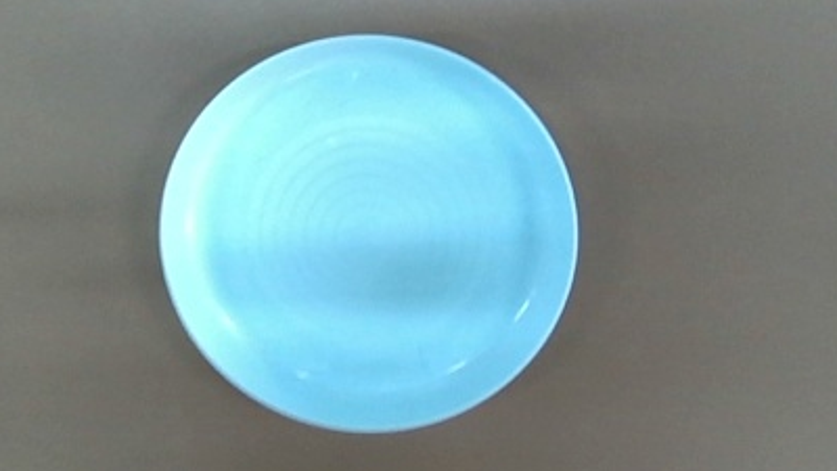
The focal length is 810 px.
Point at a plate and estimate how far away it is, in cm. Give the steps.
Location: (371, 214)
Endpoints: (160, 234), (576, 234)
Size in pixels = 576 - 160 = 416 px
Physical size ~ 19.0 cm
Distance = focal length * physical size / size in pixels = 810 * 19.0 / 416 = 37.0 cm
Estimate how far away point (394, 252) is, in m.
0.381
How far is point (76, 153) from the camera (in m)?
0.369
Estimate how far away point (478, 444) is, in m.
0.416
